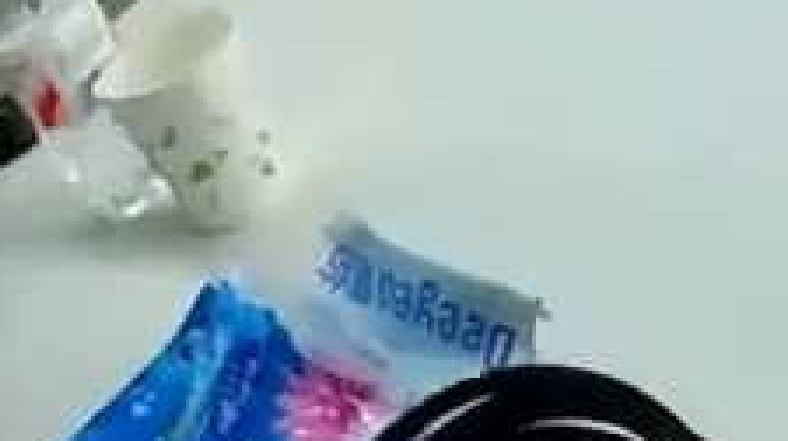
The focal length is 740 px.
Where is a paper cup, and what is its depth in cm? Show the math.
Position in the image: (180, 96)
Edges: (148, 155), (249, 79)
Apparent size = √((249 − 148)² + (155 − 79)²) = 126 px
True size ≈ 5.3 cm
Depth = focal length × true size / apparent size = 740 × 5.3 / 126 = 31.1 cm
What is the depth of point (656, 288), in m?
0.217
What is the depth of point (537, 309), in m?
0.194
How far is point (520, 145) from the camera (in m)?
0.298
